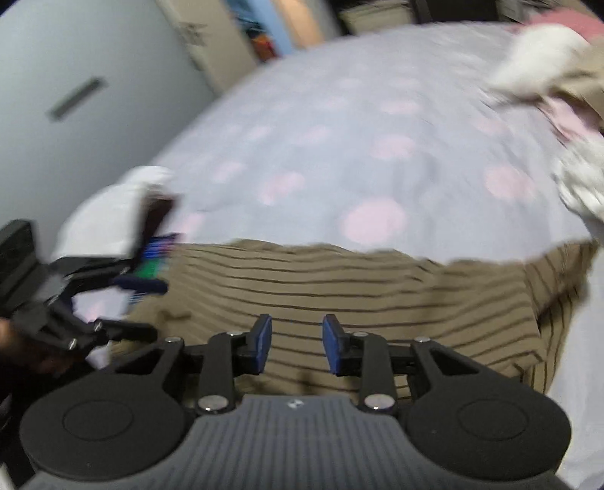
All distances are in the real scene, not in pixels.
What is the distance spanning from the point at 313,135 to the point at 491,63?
566 millimetres

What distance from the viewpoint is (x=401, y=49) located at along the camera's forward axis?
30.81 inches

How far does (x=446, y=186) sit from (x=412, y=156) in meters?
0.083

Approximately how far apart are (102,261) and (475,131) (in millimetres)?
531

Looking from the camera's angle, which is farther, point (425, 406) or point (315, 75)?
point (315, 75)

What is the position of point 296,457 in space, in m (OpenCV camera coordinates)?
(0.000, 0.038, 0.043)

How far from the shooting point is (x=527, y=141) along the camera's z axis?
28.9 cm

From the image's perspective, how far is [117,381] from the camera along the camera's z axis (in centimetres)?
5.8

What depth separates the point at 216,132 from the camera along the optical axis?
85.2 centimetres

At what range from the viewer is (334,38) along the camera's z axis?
194.5 centimetres

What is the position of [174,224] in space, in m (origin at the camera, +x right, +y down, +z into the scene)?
(-0.248, -0.060, 0.530)

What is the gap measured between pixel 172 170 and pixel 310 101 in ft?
1.534

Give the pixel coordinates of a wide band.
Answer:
[358,287]

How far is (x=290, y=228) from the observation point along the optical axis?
369 millimetres

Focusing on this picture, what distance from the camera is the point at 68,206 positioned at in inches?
47.93

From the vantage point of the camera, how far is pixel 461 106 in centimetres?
40.5

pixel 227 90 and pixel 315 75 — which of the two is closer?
pixel 315 75

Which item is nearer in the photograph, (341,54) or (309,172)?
(309,172)
